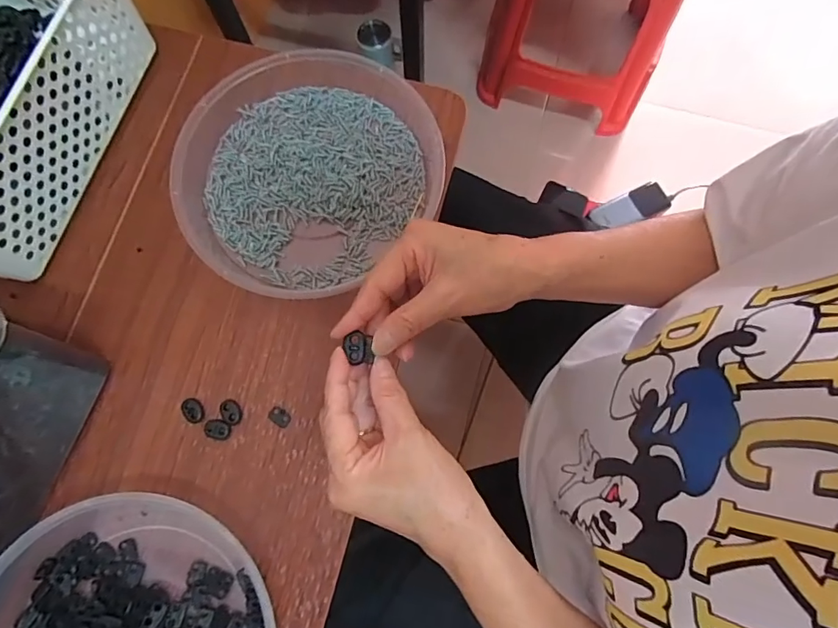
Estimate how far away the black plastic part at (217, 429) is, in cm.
39.8
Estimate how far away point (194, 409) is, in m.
0.400
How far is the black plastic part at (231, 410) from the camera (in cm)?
40.1
